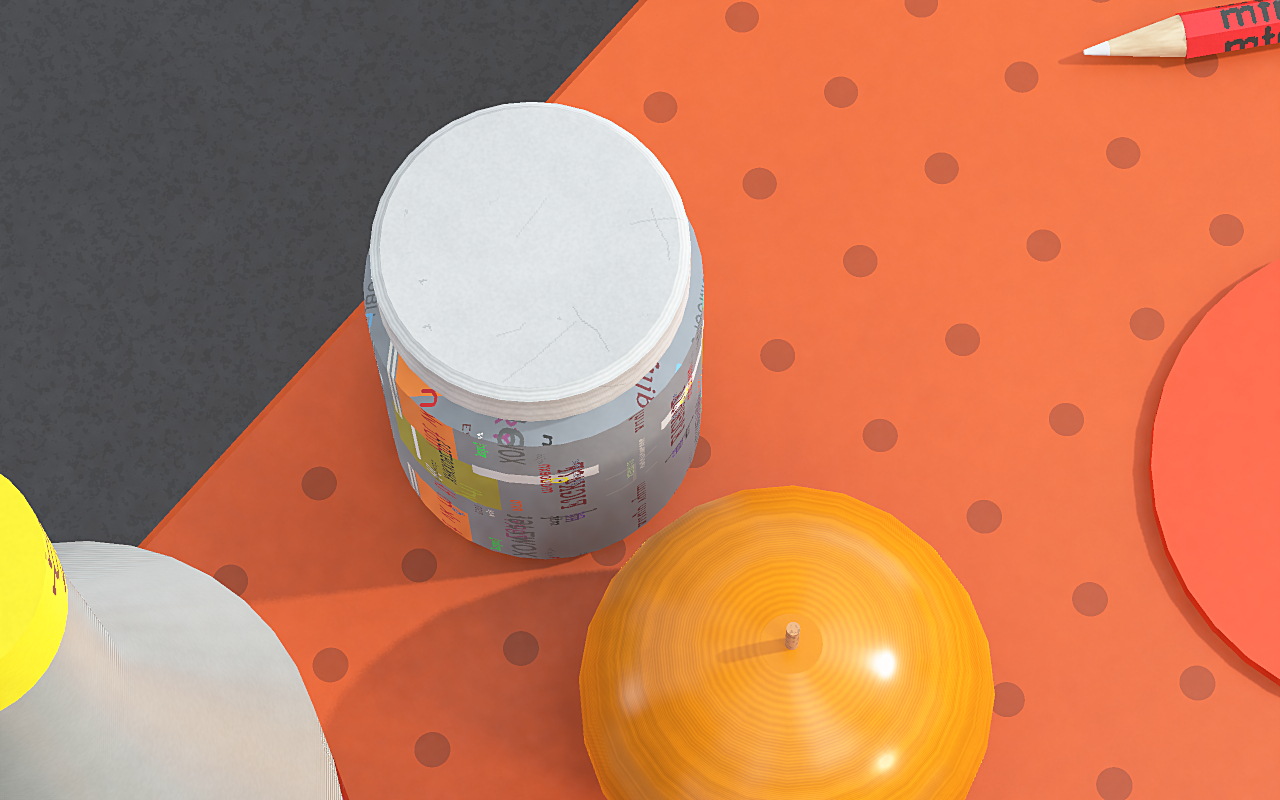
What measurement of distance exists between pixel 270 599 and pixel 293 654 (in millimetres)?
13

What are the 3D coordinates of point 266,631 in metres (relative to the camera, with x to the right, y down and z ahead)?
(-0.056, 0.035, 0.557)

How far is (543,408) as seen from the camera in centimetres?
66.8

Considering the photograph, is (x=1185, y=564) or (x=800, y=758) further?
(x=1185, y=564)

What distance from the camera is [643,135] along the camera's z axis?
0.786 meters

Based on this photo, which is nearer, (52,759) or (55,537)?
(52,759)

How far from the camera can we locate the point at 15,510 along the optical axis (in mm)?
445

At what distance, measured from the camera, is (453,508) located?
0.736m

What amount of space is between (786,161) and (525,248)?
12.6 cm

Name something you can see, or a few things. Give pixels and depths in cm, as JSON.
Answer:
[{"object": "jar", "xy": [538, 328], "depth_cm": 66.7}]

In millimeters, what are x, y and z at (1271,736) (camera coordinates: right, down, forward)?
(127, 67, 743)

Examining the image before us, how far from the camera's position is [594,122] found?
2.230 ft

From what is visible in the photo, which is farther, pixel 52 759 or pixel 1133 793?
pixel 1133 793

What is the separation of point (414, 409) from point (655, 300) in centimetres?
5.3

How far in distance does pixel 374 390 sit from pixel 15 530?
0.325 m

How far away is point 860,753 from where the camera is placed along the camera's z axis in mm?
674

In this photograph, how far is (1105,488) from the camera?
2.494 feet

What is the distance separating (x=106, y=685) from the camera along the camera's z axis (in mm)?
488
